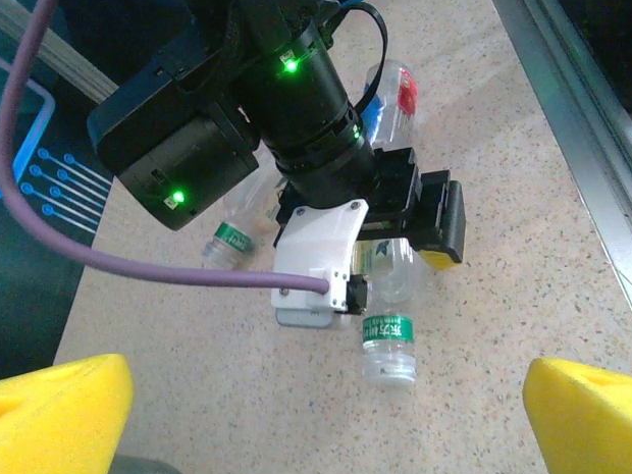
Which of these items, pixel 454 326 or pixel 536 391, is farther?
pixel 454 326

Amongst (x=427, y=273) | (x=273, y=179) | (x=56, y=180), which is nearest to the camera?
(x=427, y=273)

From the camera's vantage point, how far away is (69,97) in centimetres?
73.7

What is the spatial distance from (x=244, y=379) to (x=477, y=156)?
1.050 ft

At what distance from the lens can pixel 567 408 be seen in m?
0.077

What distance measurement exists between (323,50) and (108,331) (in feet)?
1.701

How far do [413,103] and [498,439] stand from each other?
0.319m

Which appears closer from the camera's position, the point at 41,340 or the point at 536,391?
the point at 536,391

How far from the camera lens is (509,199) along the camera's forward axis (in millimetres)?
345

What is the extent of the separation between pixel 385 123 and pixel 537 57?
0.572 ft

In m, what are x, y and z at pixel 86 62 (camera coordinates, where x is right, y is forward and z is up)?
(-0.431, 0.738, 0.327)

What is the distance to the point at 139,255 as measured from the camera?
60.4 cm

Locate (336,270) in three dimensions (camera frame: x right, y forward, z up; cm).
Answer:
(1.1, 21.1, -1.8)

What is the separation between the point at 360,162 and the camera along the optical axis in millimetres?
231

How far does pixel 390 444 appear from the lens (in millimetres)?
305

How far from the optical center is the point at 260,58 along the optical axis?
6.96 inches

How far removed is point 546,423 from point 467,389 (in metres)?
0.232

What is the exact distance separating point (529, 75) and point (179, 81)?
0.367m

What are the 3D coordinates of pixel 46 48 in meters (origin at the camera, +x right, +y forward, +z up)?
(-0.476, 0.694, 0.333)

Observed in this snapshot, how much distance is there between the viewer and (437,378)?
0.309 meters

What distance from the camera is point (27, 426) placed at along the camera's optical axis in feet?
0.210

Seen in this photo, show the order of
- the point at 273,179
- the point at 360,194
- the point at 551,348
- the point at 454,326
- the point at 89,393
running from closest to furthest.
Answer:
1. the point at 89,393
2. the point at 360,194
3. the point at 551,348
4. the point at 454,326
5. the point at 273,179

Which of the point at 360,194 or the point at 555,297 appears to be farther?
the point at 555,297
